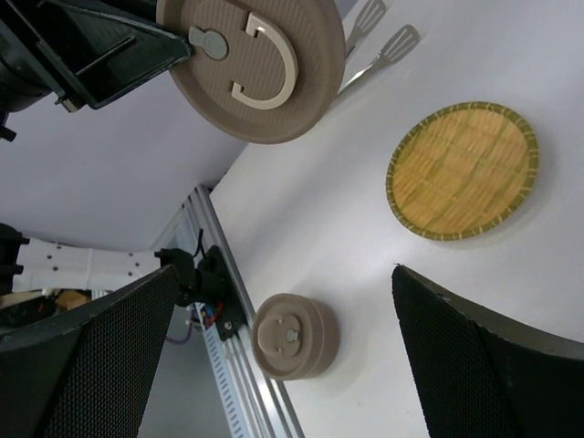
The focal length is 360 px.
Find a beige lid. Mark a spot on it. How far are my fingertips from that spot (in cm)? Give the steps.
Where the fingertips would meet: at (282, 270), depth ~ 14.9 cm
Beige lid: at (268, 91), depth ~ 23.0 cm
Ahead = object depth - fingertip depth = 23.0 - 14.9 = 8.1 cm
Right of the fingertips ~ -1.1 cm
Down from the fingertips ~ -10.4 cm
Distance = sqrt(ahead**2 + right**2 + down**2) = sqrt(8.1**2 + (-1.1)**2 + (-10.4)**2) = 13.2 cm
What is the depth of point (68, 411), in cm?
7.5
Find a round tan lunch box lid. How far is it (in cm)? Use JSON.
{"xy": [295, 330], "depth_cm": 47.5}
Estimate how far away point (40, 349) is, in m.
0.066
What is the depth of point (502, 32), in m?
0.457
